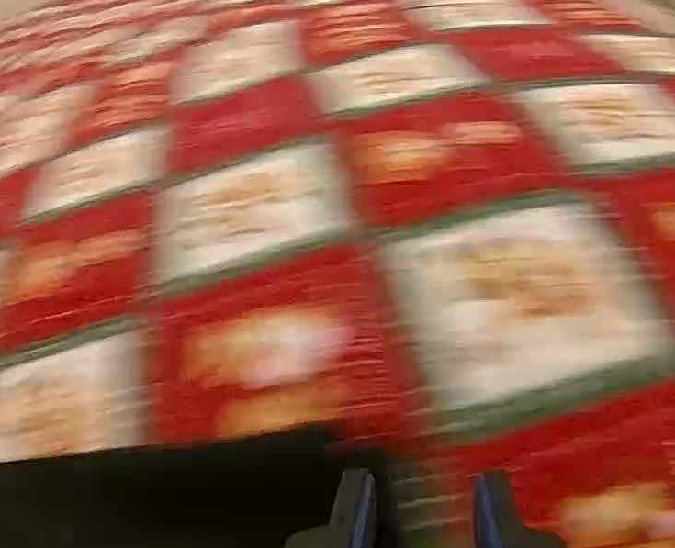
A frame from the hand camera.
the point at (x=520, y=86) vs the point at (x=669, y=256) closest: The point at (x=669, y=256).
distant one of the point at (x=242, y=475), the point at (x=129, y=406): The point at (x=129, y=406).
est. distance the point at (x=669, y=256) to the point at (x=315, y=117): 8.1 inches.
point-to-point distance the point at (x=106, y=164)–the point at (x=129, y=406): 7.9 inches.
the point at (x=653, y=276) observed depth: 7.3 inches.
